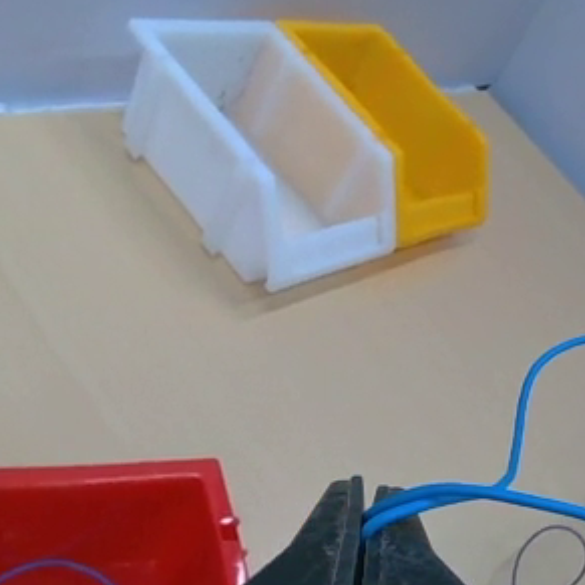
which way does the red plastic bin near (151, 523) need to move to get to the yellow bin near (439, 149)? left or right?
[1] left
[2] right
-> 2
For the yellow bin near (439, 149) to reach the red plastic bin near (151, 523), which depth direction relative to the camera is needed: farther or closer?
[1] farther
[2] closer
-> 2
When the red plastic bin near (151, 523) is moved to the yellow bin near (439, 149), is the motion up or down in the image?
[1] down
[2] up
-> 2
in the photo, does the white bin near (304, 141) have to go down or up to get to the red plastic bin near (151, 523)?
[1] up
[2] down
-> 2
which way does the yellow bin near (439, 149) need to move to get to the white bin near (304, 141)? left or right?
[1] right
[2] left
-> 2
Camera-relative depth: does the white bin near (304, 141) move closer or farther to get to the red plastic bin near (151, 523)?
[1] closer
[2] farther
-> 1
